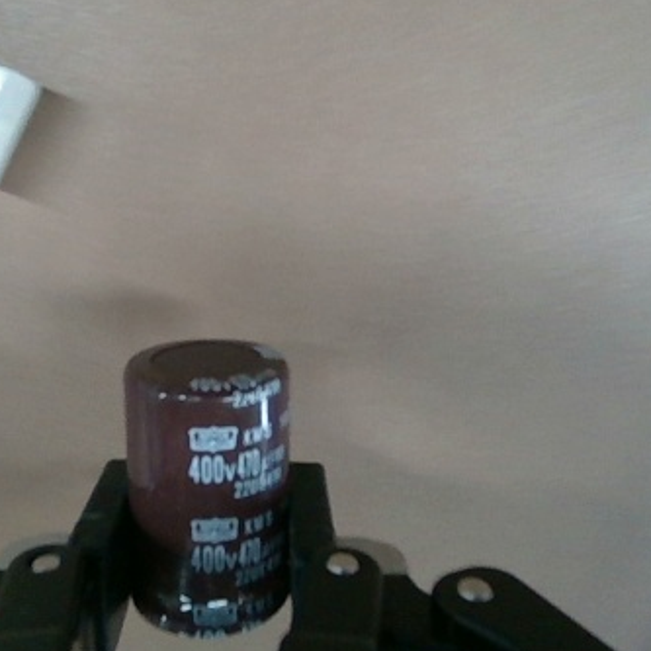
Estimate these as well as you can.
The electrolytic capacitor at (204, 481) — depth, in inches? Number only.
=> 5.0
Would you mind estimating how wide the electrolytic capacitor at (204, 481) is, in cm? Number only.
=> 2.8
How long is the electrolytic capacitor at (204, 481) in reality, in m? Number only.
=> 0.052
